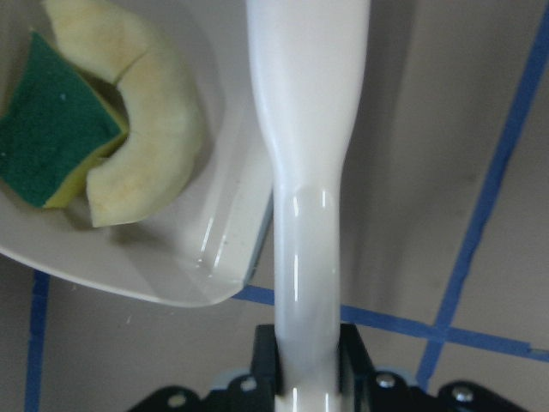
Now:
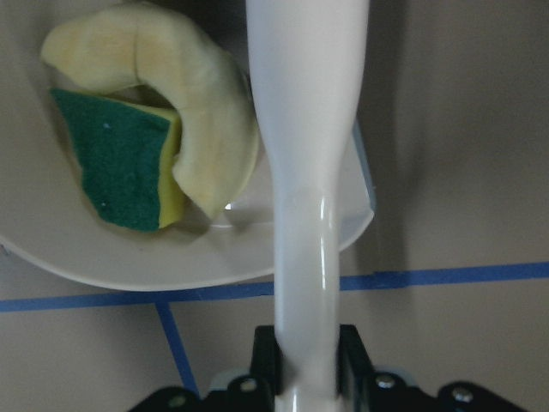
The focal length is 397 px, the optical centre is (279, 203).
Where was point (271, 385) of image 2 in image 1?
on the gripper
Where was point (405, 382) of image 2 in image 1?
on the gripper
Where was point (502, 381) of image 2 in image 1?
out of view
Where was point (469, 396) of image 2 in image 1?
on the gripper
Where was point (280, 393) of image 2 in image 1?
moved
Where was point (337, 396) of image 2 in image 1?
moved
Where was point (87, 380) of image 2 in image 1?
out of view
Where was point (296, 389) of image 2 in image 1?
moved
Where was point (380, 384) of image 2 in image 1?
on the gripper
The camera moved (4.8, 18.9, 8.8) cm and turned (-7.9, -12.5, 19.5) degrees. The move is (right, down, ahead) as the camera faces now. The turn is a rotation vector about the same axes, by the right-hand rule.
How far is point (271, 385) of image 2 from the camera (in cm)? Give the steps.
Same point in image 1: it moves with the camera, so can't triangulate
Depth by eye: about 11.5 cm
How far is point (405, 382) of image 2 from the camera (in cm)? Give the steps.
Same point in image 1: it moves with the camera, so can't triangulate
Depth by eye: about 11.5 cm
